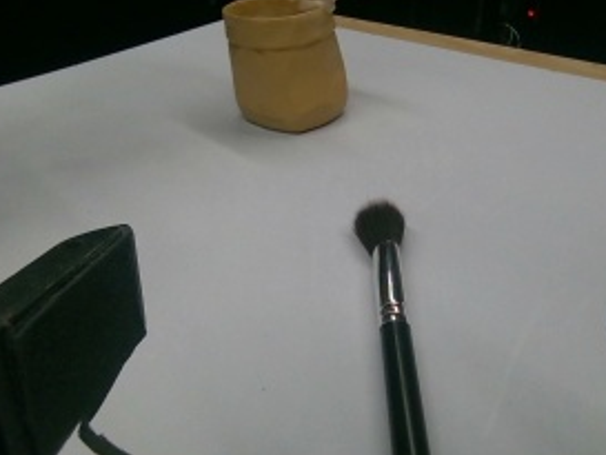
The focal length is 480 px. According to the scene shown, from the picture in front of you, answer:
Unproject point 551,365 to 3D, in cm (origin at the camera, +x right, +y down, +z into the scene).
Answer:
(9.2, 5.1, 17.2)

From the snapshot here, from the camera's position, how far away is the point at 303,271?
229mm

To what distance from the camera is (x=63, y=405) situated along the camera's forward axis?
6.9cm

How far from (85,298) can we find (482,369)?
148mm

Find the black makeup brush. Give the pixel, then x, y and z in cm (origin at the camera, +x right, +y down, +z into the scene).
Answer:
(394, 331), at (3.4, 3.9, 17.9)

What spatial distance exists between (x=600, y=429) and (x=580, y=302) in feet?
0.191

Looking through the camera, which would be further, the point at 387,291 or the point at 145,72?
the point at 145,72

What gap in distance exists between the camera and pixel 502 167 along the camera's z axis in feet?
0.932

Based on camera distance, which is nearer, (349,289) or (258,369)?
(258,369)

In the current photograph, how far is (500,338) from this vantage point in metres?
0.184

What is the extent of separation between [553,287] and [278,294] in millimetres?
121

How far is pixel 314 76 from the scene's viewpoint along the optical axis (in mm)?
326

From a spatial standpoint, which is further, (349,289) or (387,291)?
(349,289)

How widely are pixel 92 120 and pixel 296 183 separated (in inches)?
8.05

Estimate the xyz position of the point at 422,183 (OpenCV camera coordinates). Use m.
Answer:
(0.071, -0.026, 0.279)

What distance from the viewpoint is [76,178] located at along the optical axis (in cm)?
32.3

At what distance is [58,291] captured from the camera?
0.068m

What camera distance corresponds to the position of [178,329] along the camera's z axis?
20.8 centimetres
